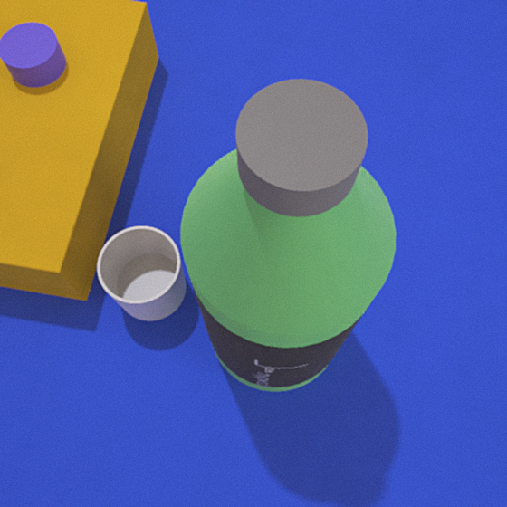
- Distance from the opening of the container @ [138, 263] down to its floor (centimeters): 3.0 cm
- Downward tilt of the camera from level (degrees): 68°
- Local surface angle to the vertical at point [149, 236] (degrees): 2°
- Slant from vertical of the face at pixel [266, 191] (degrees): 0°
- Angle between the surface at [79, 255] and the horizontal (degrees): 90°
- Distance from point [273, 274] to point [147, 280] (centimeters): 15.4 cm
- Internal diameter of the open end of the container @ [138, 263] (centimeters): 3.7 cm
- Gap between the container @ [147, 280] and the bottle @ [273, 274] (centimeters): 1.5 cm
